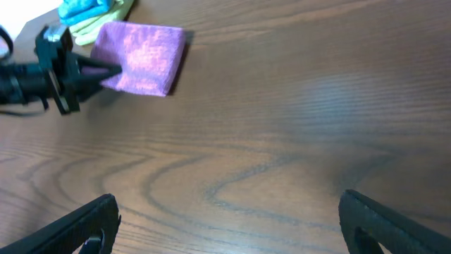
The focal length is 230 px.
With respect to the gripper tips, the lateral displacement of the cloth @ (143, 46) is 0.129 m left.
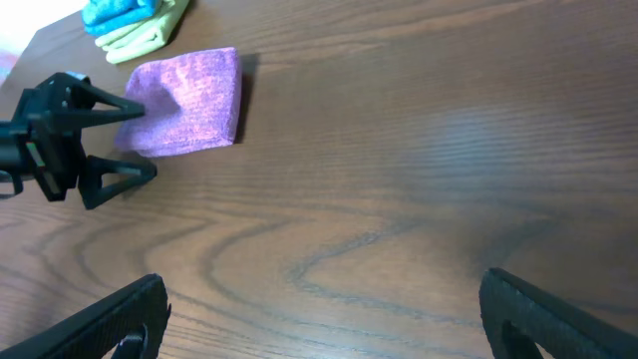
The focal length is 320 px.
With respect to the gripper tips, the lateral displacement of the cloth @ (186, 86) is 0.146 m left.
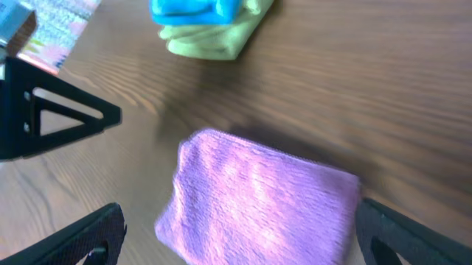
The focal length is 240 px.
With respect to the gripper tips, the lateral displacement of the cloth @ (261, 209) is 0.021 m right.
